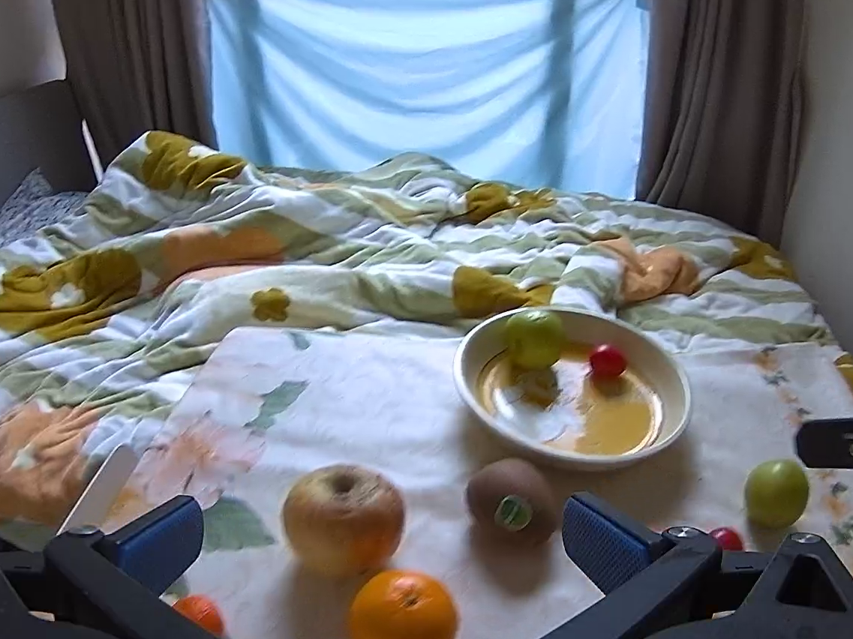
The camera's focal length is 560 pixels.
The real width of the kiwi is roughly 0.05 meters.
distance from the green fruit @ (776, 486) to the bowl @ (484, 344) is roughly 0.27 meters
The kiwi appears at a camera distance of 0.33 meters.
Of the green fruit @ (776, 486) and the red fruit @ (608, 364), the one farther from the camera is the red fruit.
In the real scene, the kiwi @ (509, 496) and the red fruit @ (608, 364) are separated by 0.19 meters, point to point.
